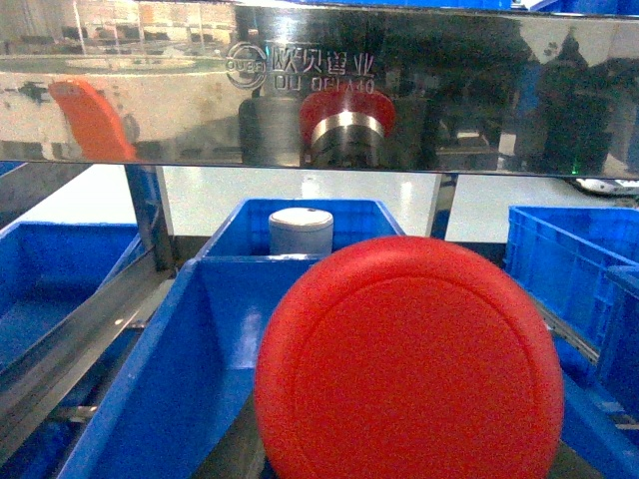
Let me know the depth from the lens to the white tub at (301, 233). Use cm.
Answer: 83.4 cm
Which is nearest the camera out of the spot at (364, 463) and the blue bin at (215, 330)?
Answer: the spot at (364, 463)
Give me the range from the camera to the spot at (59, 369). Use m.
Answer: 0.573 m
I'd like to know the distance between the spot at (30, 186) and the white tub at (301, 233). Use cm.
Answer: 45.6 cm
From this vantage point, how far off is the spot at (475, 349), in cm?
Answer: 6.2 cm
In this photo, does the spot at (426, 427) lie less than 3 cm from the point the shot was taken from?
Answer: no
